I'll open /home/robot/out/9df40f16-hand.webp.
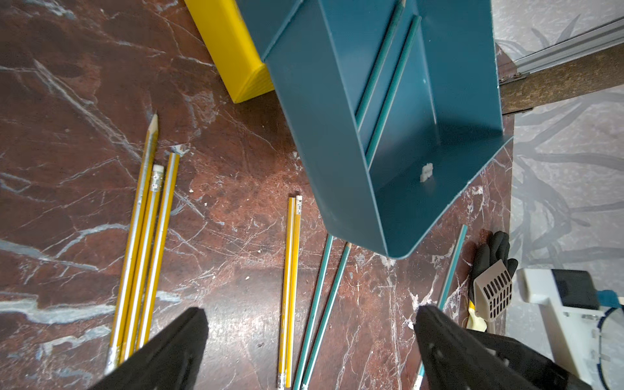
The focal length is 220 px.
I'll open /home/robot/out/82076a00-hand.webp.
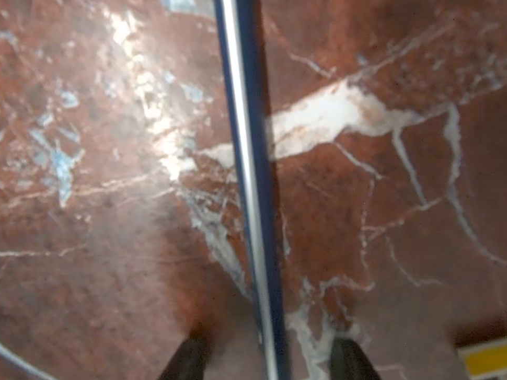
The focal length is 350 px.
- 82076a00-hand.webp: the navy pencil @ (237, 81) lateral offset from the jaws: left 0.6 centimetres
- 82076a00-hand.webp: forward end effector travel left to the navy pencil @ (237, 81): 0.6 centimetres
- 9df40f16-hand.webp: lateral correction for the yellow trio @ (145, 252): left 12.5 centimetres
